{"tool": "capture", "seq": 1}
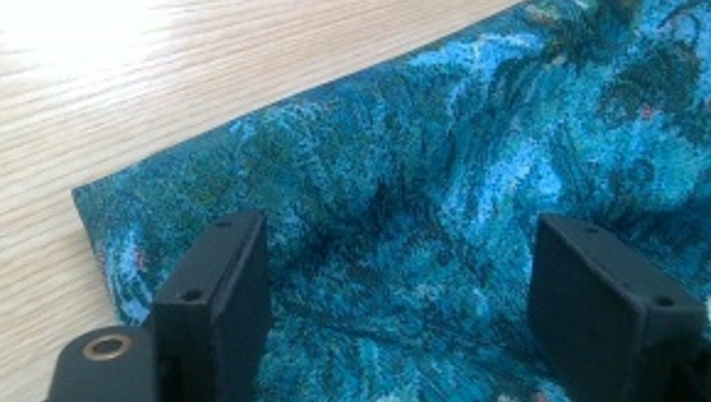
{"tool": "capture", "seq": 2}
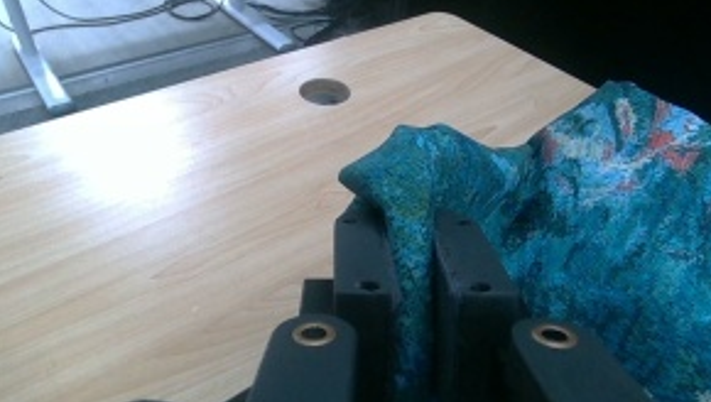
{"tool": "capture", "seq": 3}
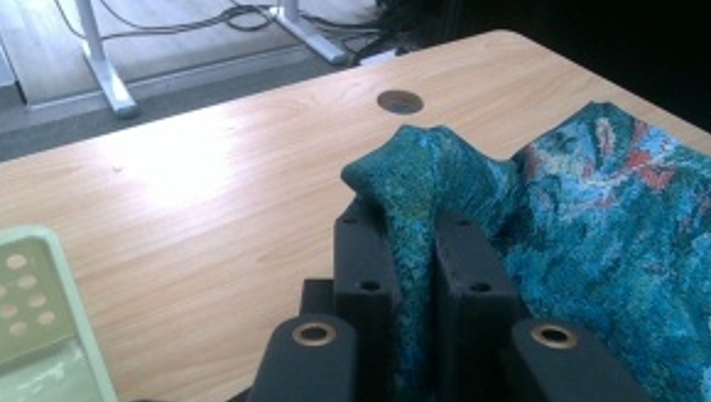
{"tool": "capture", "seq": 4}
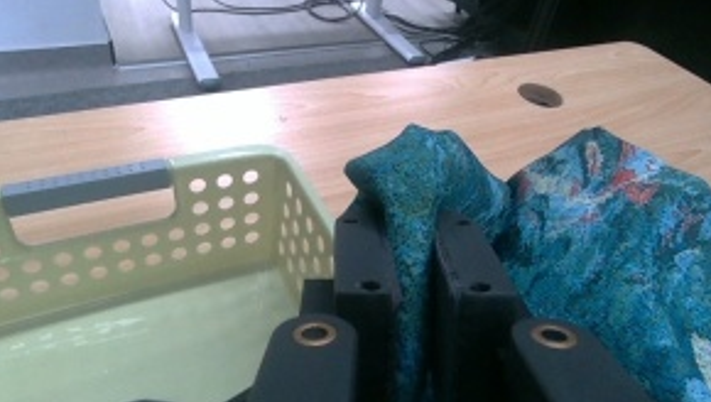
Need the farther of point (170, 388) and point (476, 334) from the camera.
Point (170, 388)
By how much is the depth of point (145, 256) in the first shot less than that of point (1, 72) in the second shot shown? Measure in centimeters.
154.6 centimetres
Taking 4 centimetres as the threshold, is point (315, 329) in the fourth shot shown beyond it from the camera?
Yes
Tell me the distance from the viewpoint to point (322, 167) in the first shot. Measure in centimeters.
9.8 centimetres
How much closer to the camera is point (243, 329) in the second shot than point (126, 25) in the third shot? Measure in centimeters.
176.0 centimetres
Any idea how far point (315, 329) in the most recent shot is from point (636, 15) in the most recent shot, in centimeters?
173.7 centimetres
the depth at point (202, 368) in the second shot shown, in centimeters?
28.8 centimetres
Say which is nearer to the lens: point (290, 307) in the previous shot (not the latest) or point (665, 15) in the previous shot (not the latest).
Point (290, 307) in the previous shot (not the latest)
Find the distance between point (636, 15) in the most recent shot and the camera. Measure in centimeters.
152.1 centimetres
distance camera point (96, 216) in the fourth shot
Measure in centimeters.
35.4 centimetres
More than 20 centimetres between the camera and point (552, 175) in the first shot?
No
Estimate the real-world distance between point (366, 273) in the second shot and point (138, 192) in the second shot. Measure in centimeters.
34.6 centimetres
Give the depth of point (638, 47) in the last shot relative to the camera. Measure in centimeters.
71.5 centimetres
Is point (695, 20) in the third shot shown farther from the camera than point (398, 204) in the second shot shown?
Yes
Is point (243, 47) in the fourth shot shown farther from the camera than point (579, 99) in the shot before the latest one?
Yes
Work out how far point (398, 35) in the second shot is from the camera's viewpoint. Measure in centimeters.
62.3 centimetres
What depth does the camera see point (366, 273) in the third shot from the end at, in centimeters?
8.5 centimetres
